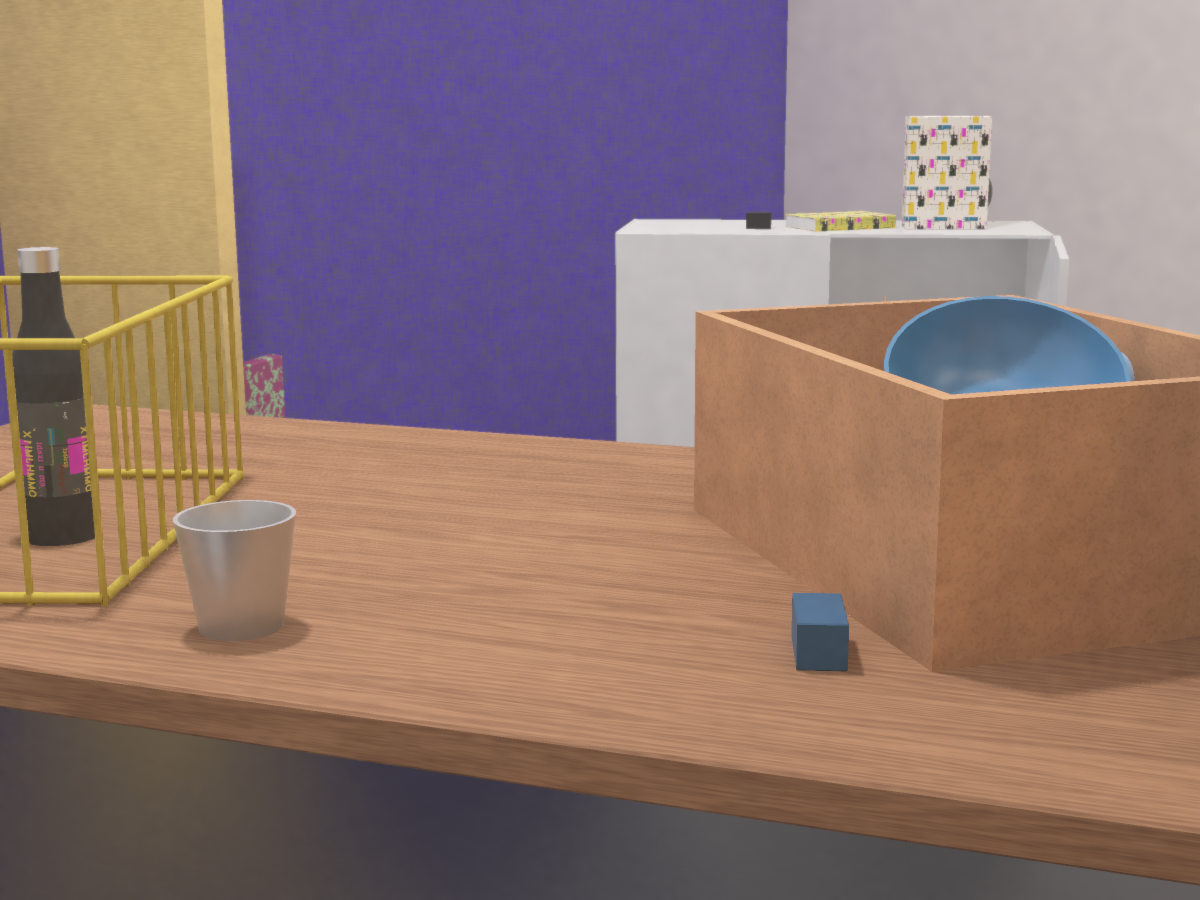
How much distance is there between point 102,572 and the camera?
1.087 meters

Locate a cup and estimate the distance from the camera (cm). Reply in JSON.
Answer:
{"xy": [237, 565], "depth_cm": 100.3}

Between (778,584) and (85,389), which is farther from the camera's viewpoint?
(778,584)

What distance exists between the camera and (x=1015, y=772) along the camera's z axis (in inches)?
32.25

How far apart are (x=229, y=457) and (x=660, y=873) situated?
127.1 cm

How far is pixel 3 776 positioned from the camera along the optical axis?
2881 millimetres

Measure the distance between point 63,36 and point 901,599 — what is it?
285.6cm

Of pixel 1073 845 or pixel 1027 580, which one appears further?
pixel 1027 580

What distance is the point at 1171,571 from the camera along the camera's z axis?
1001mm

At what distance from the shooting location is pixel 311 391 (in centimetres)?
472.6

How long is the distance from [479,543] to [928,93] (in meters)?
4.278

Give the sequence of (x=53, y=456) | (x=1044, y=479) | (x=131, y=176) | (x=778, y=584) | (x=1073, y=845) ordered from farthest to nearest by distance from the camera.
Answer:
(x=131, y=176) → (x=53, y=456) → (x=778, y=584) → (x=1044, y=479) → (x=1073, y=845)

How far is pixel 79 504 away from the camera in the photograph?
4.072 ft

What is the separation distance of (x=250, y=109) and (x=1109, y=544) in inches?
151.52

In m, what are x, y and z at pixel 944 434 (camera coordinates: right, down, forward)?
(0.204, -0.009, 0.928)

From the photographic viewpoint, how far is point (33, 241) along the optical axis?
3.462 metres

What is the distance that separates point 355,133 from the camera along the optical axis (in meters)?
4.664

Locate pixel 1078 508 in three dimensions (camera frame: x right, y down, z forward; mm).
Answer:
(296, 36, 969)
